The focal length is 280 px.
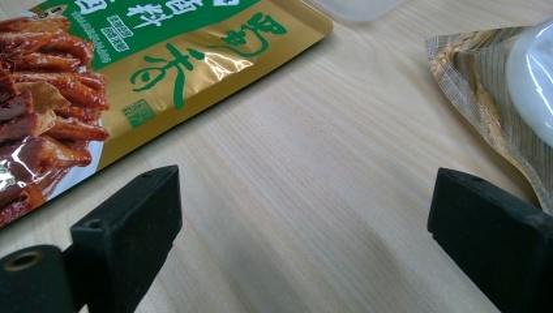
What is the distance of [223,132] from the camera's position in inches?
5.88

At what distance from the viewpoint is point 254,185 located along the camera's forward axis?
0.436 ft

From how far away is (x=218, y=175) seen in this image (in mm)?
137

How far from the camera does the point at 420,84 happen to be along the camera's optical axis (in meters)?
0.162

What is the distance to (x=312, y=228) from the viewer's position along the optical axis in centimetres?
12.2

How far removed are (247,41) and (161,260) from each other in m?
0.141

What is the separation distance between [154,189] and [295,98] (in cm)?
10.5

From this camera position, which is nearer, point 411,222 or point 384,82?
point 411,222

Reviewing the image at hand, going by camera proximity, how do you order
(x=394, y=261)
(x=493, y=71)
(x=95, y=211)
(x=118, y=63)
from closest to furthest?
(x=95, y=211) < (x=394, y=261) < (x=493, y=71) < (x=118, y=63)

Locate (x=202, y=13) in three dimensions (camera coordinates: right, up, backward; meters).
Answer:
(-0.049, 0.095, -0.188)

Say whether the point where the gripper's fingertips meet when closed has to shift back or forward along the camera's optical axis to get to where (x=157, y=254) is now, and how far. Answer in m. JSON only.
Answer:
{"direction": "back", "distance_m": 0.037}

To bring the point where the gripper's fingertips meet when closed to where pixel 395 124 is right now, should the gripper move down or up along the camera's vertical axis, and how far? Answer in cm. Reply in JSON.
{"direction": "up", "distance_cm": 2.3}

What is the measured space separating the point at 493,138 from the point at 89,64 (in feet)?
0.699

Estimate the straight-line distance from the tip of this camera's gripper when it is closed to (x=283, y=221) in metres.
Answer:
0.025

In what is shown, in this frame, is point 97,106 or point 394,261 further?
point 97,106

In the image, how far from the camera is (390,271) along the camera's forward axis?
0.112 m

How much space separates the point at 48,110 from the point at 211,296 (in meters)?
0.125

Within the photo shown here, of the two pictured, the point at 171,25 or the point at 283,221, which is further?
the point at 171,25

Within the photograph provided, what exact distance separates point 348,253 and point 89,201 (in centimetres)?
12.0

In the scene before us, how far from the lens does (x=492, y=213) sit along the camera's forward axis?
6.7 cm

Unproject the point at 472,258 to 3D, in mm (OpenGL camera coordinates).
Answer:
(51, -27, -73)

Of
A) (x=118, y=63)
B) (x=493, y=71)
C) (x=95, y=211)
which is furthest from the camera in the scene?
(x=118, y=63)

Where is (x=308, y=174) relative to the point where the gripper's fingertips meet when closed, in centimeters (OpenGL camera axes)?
(0.6, -0.2, -2.3)

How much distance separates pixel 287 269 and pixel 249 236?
0.021 metres

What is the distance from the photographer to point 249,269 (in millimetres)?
114

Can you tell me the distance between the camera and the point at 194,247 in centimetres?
11.9

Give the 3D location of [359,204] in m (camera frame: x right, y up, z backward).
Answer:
(0.037, -0.021, -0.127)
